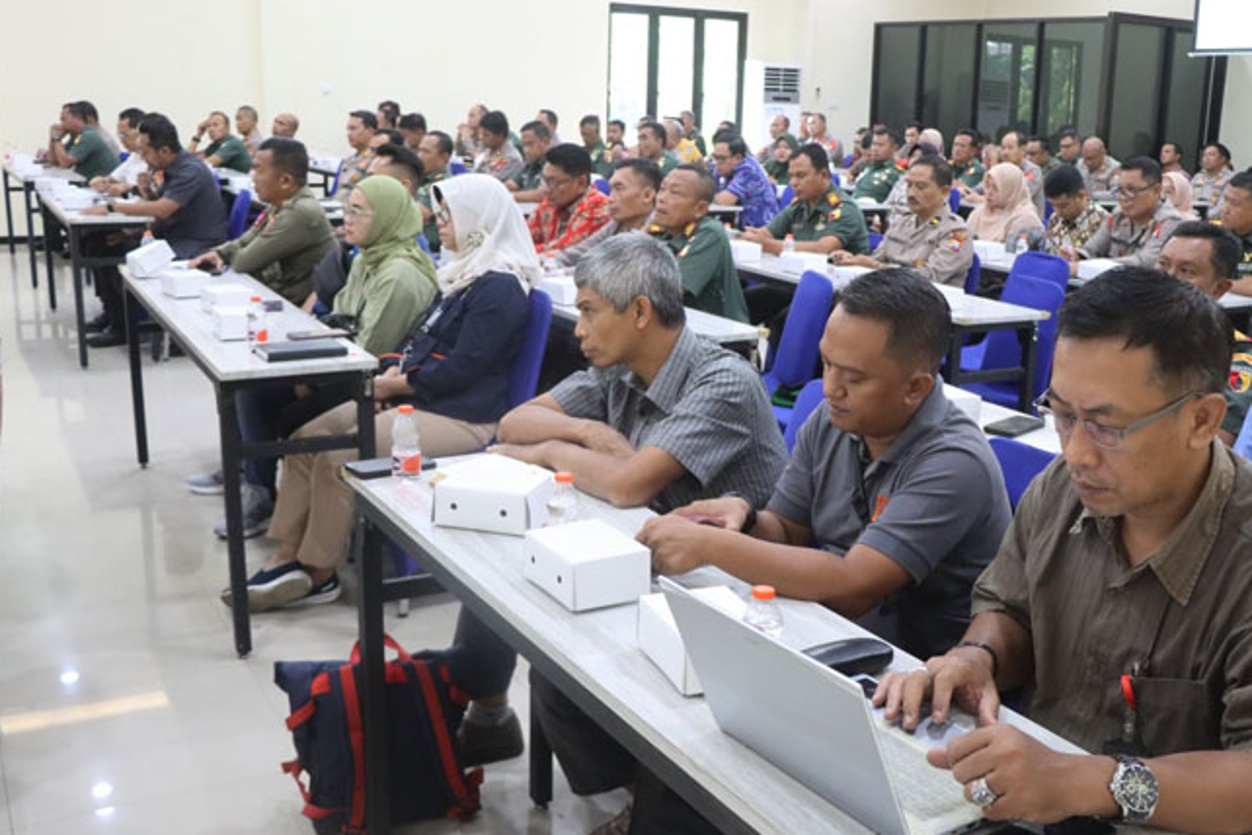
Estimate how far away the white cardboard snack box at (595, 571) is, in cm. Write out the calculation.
Edge pixels: (523, 565), (651, 565)
True size ≈ 18.8 cm
Size in the image = 651 − 523 = 128 px
Focal length ≈ 1230 px
Depth = focal length × true size ÷ size in the image = 1230 × 18.8 ÷ 128 = 180.7 cm
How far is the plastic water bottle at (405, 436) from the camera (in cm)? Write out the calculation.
Edge pixels: (406, 404), (406, 476)
True size ≈ 14.2 cm
Size in the image = 476 − 404 = 72 px
Depth = focal length × true size ÷ size in the image = 1230 × 14.2 ÷ 72 = 242.6 cm
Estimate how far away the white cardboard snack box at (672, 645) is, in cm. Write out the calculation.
Edge pixels: (691, 589), (690, 697)
True size ≈ 13.9 cm
Size in the image = √((691 − 690)² + (697 − 589)²) = 108 px
Depth = focal length × true size ÷ size in the image = 1230 × 13.9 ÷ 108 = 158.3 cm
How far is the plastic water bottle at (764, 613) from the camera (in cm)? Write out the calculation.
Edge pixels: (766, 584), (766, 634)
True size ≈ 6.8 cm
Size in the image = 634 − 584 = 50 px
Depth = focal length × true size ÷ size in the image = 1230 × 6.8 ÷ 50 = 167.3 cm
